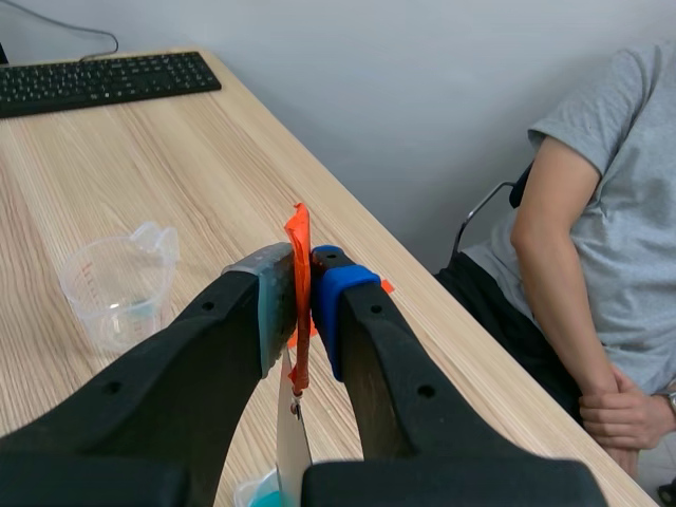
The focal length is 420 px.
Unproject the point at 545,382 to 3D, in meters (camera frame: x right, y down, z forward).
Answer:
(0.335, 0.219, 0.681)

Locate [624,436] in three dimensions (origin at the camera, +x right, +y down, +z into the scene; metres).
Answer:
(0.414, 0.274, 0.601)

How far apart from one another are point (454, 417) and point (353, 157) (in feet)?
3.19

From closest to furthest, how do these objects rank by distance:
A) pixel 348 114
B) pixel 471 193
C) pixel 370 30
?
1. pixel 370 30
2. pixel 348 114
3. pixel 471 193

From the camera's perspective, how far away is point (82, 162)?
1.871 feet

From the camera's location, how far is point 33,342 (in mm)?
402

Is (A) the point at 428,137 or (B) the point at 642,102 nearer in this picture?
(B) the point at 642,102

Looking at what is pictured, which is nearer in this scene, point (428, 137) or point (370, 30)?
point (370, 30)

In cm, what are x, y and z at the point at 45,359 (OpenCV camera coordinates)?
(-28.8, 10.5, 39.4)

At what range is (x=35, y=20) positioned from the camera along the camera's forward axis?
2.705ft

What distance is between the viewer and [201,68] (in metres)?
0.76

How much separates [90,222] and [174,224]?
3.91 inches

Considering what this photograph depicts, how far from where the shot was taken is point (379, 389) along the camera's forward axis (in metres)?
0.07

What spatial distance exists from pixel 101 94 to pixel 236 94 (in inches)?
8.59

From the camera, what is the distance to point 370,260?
56.5cm

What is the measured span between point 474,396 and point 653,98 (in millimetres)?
549

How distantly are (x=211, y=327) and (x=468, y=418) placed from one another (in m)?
0.05

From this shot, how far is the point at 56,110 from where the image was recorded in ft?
2.04

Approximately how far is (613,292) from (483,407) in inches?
14.01

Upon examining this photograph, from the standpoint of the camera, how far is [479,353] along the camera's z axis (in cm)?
50.5

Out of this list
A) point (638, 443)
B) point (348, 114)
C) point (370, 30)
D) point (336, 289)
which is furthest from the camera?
point (348, 114)

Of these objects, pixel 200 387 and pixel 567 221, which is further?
pixel 567 221

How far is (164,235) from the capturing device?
41.8cm
